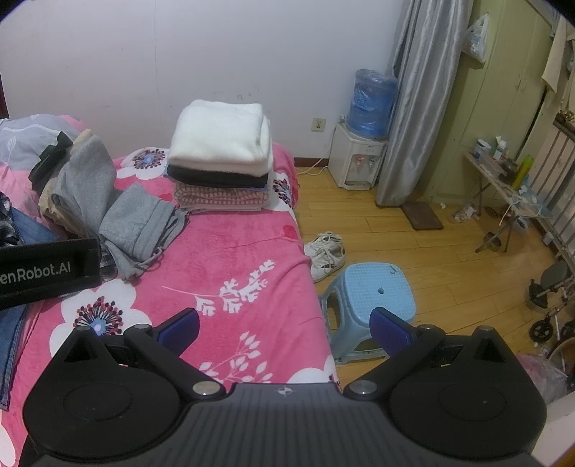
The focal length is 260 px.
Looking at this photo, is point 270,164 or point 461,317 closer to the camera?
point 270,164

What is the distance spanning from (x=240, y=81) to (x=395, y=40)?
934mm

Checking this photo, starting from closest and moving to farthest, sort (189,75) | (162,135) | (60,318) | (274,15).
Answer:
(60,318), (274,15), (189,75), (162,135)

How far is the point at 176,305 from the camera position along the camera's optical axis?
1.595 feet

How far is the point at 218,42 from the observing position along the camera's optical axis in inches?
42.80

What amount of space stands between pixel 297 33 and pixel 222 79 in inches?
19.48

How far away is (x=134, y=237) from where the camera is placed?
51.2cm

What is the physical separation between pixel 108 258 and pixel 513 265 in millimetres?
2226

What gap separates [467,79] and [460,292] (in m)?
1.211

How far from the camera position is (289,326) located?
48.6cm

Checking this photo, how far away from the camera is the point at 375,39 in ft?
3.692

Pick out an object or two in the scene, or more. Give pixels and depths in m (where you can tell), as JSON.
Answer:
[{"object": "water dispenser", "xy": [363, 144]}, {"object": "blue plastic stool", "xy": [374, 291], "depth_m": 0.842}, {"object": "bed", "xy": [239, 251], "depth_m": 0.587}]

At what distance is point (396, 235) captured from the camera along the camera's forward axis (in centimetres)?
145.3

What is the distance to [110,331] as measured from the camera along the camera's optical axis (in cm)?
42.8

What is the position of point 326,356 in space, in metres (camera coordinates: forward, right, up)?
(0.472, 0.078, -0.209)

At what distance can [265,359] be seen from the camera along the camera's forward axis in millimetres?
438

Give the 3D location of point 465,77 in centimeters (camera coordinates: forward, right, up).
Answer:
(101.9, 101.1, 94.3)

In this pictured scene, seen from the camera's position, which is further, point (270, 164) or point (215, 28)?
point (215, 28)
